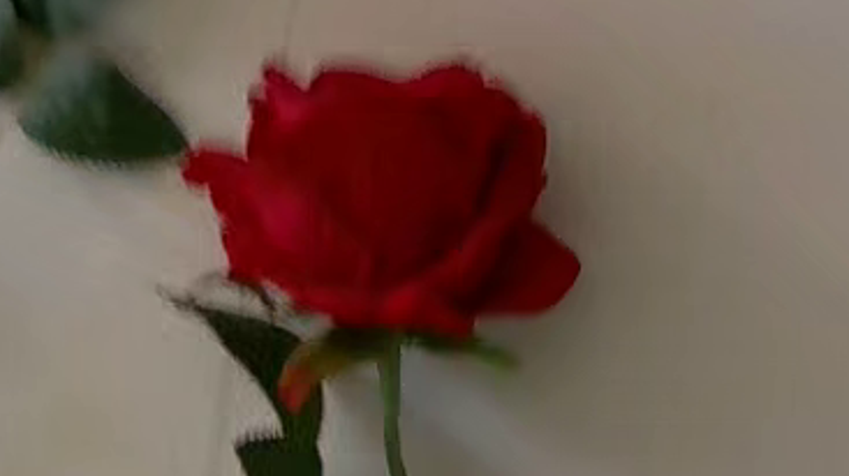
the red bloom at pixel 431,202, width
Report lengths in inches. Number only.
2.9
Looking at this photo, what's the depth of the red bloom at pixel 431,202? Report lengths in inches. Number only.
7.4
